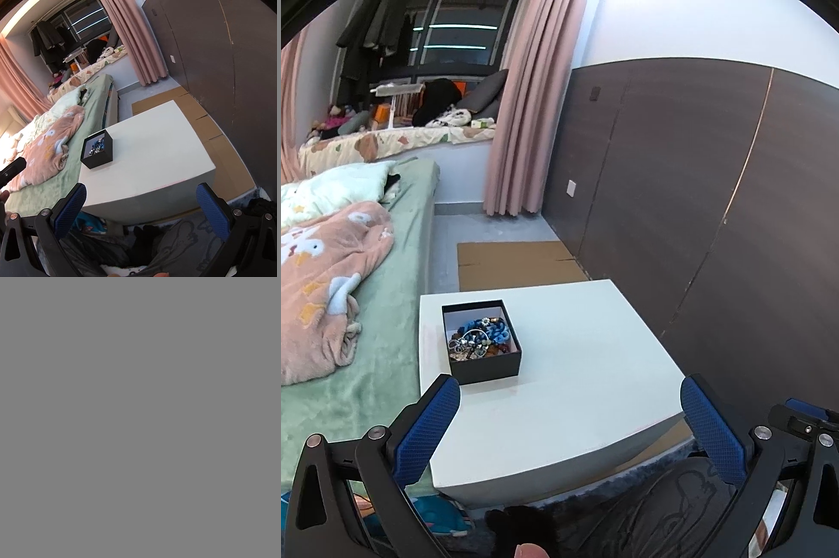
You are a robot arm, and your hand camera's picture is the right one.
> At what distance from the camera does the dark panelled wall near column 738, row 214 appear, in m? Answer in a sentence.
The dark panelled wall near column 738, row 214 sits 0.608 m from the camera.
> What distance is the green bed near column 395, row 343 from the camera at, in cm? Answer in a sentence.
The distance from the camera to the green bed near column 395, row 343 is 36.9 cm.
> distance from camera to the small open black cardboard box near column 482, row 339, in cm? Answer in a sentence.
Seen from the camera, the small open black cardboard box near column 482, row 339 lies at a depth of 38.1 cm.
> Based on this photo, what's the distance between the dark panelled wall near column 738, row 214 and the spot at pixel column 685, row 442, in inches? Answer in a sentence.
Taking depth into account, the dark panelled wall near column 738, row 214 and the spot at pixel column 685, row 442 are 29.8 in apart.
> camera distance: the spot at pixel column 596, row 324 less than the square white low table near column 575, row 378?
Nope.
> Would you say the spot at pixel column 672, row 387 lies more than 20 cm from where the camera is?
Yep.
